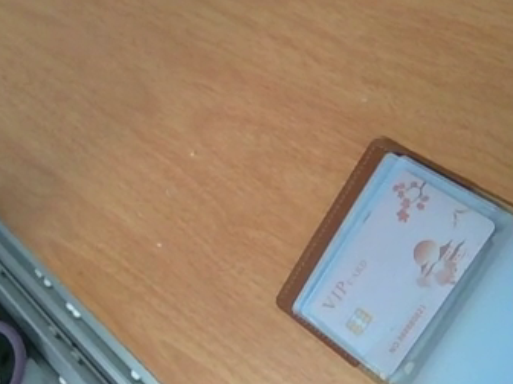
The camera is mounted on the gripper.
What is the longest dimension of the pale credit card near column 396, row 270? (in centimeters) 8.8 centimeters
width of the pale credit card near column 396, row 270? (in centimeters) 5.6 centimeters
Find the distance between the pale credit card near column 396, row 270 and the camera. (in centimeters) 28.6 centimeters
